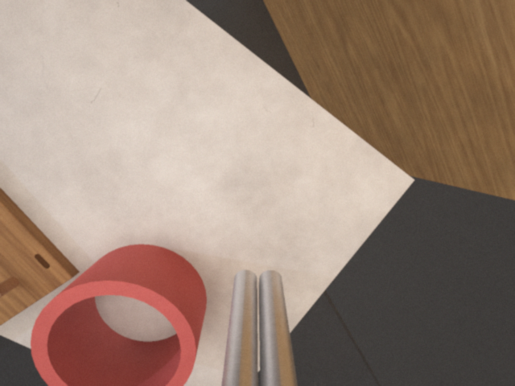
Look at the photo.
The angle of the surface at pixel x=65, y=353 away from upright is 0°.
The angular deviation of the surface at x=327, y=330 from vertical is 90°.
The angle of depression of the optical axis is 77°.
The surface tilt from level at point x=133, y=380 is 90°.
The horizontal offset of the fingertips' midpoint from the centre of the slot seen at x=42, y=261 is 6 in.
